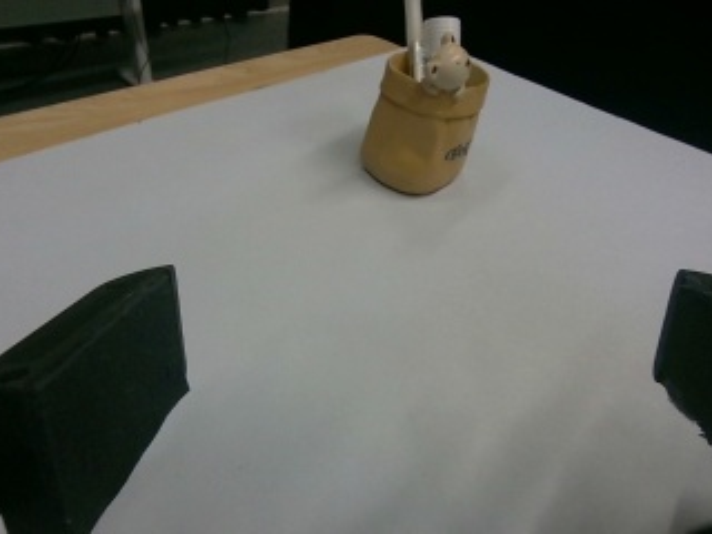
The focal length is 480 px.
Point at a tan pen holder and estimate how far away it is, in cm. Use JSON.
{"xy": [421, 127], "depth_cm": 31.3}
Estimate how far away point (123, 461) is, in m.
0.07
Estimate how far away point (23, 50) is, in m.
1.73
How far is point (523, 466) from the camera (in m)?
0.20
